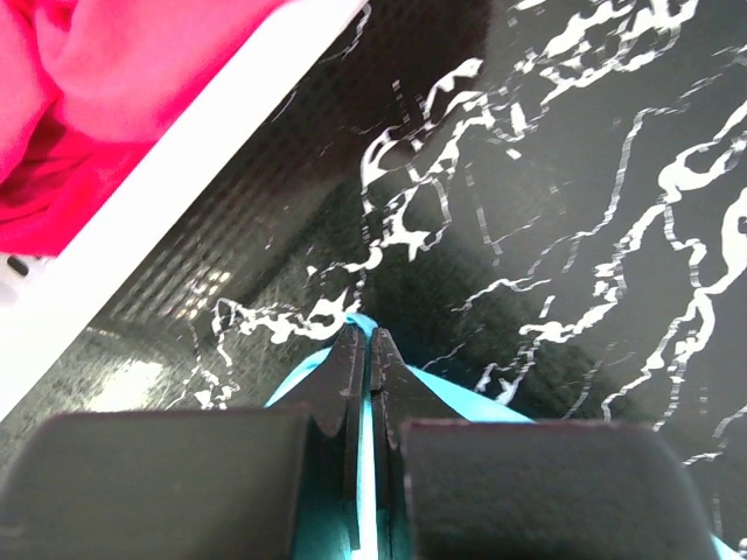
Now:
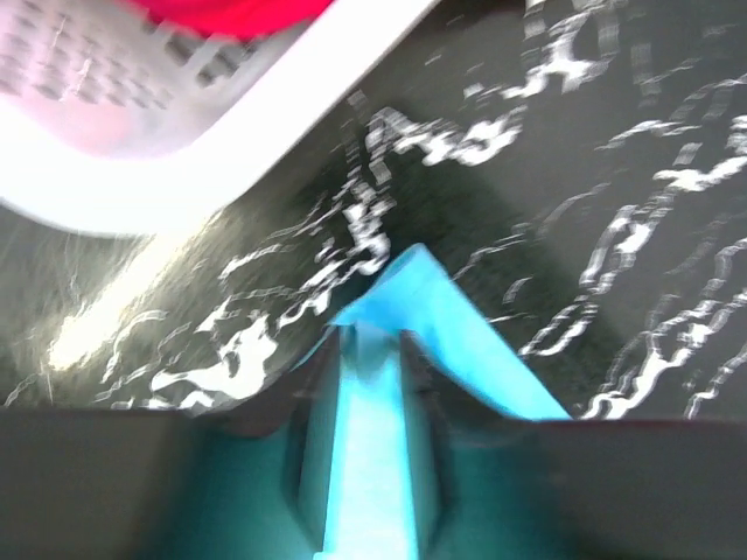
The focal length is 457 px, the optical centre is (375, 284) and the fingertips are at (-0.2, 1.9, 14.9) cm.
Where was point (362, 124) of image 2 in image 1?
[207, 309]
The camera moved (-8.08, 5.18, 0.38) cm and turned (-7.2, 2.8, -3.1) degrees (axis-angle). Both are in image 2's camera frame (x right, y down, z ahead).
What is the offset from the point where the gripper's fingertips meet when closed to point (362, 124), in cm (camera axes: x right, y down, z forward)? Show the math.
In image 1: (207, 309)
Lens distortion: small
Without the rotation = (207, 309) rotated by (7.2, -2.8, 3.1) degrees = (181, 241)
Shift in x = 181 − 362 = -181 px
Pixels from centre = 181 − 375 = -194 px
Depth = (focal length × move right − pixels from centre × move ahead) ÷ shift = (457 × (-8.08) − (-194) × 0.38) ÷ (-181) = (-3692.56 − (-73.72)) ÷ (-181) = -3618.84 ÷ (-181) = 20.0 cm
Right of the camera = (x − centre x) × depth ÷ focal length = (362 − 375) × 20.0 ÷ 457 = -0.6 cm
Down from the camera = (y − centre y) × depth ÷ focal length = (124 − 284) × 20.0 ÷ 457 = -7.0 cm
From the fingertips = (right, down, depth) − fingertips = (-0.6, -7.0, 20.0) − (-0.2, 1.9, 14.9) = (-0.4, -8.9, 5.1) cm
Between the fingers? no
